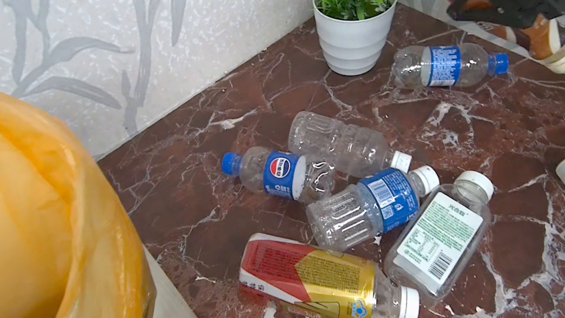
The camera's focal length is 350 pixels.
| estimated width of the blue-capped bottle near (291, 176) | 5.4 centimetres |
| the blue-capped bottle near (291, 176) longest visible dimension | 15.9 centimetres |
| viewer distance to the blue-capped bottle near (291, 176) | 44.9 centimetres |
